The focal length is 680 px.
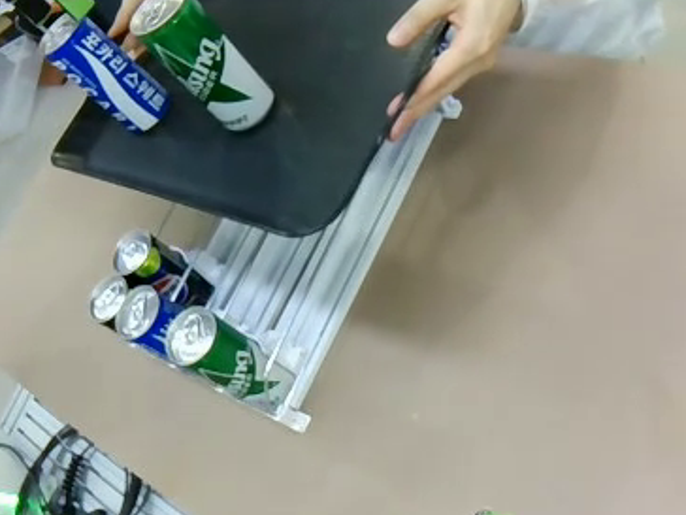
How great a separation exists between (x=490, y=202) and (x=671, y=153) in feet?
0.593

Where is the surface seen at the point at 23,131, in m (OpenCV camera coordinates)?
(-1.638, -0.682, 3.261)

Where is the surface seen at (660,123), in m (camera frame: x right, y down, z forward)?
(0.302, -0.131, 0.601)

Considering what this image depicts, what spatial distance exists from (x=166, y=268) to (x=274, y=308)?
11.7 centimetres

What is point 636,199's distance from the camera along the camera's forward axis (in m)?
0.581

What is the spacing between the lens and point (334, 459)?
59.6 centimetres

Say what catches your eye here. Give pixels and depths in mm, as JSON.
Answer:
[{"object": "table", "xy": [600, 336], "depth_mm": 539}]

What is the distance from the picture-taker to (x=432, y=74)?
19.43 inches

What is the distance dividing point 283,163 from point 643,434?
1.164ft

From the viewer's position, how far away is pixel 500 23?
0.496 metres

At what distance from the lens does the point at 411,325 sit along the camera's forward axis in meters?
0.626

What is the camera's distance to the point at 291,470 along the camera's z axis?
2.003 ft

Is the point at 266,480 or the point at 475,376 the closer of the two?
the point at 475,376

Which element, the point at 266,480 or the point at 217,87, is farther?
the point at 266,480

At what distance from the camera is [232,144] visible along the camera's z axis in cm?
58.7

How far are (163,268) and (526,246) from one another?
353 mm

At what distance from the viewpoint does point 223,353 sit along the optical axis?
557mm
